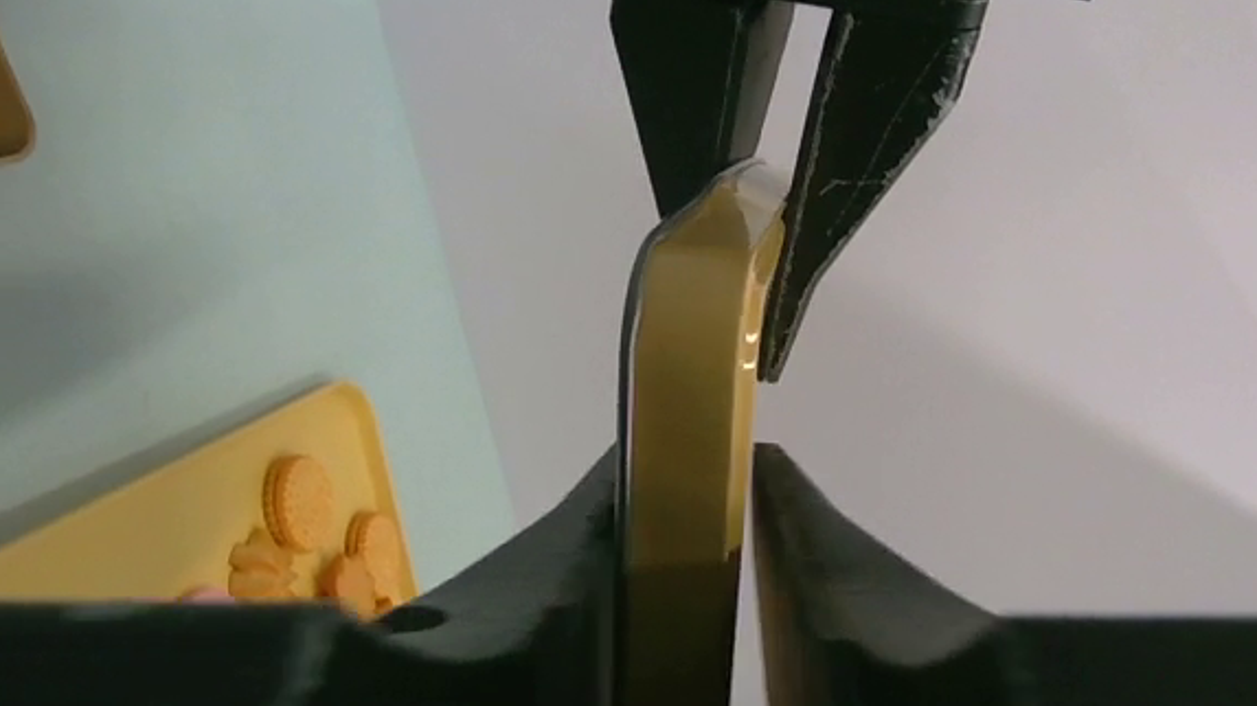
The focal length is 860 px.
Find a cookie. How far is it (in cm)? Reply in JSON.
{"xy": [299, 498], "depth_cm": 40.4}
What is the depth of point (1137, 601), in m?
0.821
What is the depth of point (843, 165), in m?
0.152
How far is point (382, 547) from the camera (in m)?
0.483
